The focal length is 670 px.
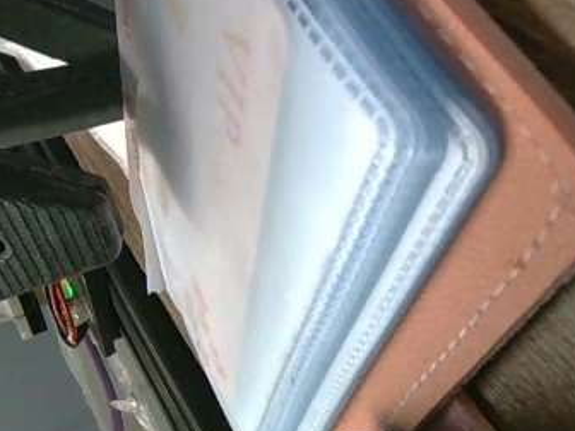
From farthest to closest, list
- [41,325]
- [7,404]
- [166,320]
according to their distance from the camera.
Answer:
[7,404], [41,325], [166,320]

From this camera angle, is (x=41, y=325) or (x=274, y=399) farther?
(x=41, y=325)

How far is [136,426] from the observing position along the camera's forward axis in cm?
43.5

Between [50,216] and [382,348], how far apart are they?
0.051m

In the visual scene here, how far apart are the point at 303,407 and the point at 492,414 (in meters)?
0.033

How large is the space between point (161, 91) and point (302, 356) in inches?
1.90

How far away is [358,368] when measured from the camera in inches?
3.16

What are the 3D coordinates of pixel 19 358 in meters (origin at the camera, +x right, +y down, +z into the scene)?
(-1.480, 0.801, 3.915)

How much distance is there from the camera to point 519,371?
0.067 metres

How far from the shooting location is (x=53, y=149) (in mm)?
297

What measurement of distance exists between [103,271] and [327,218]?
266 mm

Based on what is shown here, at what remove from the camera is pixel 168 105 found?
0.350 ft

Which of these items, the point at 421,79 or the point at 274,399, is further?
the point at 274,399

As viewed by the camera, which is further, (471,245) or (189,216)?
(189,216)

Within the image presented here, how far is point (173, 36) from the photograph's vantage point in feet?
0.315

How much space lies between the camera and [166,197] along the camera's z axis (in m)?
0.124

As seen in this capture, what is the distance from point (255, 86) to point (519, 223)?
0.035 m

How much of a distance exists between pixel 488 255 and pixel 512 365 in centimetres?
1.7

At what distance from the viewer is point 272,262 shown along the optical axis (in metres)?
0.087

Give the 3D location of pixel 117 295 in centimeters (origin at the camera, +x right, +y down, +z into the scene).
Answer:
(-7.4, 3.5, 30.5)

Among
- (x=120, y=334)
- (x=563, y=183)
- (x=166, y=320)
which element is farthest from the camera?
(x=120, y=334)

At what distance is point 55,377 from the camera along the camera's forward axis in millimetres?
3871

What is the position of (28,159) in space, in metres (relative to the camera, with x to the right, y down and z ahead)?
(-0.036, -0.008, 0.099)
